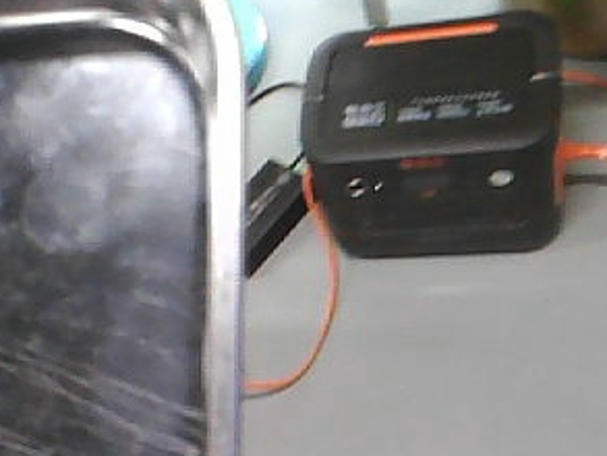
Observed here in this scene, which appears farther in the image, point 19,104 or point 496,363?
point 496,363

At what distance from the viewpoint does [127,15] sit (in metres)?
0.201

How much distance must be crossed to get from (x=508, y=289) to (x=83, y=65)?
108.0 cm

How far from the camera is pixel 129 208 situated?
0.194m

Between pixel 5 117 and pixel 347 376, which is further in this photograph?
pixel 347 376

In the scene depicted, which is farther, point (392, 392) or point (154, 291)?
point (392, 392)

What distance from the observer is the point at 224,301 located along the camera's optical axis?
14.7 cm

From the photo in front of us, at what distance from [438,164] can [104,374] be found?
48.18 inches

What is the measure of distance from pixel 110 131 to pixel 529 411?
3.236 ft

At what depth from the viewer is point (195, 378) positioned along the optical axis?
7.34 inches

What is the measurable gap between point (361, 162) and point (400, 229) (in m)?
0.128

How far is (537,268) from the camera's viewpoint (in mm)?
1270

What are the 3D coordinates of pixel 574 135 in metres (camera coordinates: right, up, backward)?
(0.400, 0.135, -1.596)

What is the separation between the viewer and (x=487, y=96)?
1.375 meters

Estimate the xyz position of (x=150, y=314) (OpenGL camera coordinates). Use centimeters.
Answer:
(-2.8, -1.6, -18.9)

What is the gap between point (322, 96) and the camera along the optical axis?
1.447 meters

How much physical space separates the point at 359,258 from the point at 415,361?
331 millimetres

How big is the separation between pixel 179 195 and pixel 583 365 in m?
1.025

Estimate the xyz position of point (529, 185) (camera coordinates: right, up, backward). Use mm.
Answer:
(290, 53, -1376)

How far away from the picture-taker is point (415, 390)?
1.177m

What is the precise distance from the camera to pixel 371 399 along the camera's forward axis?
121.6 centimetres
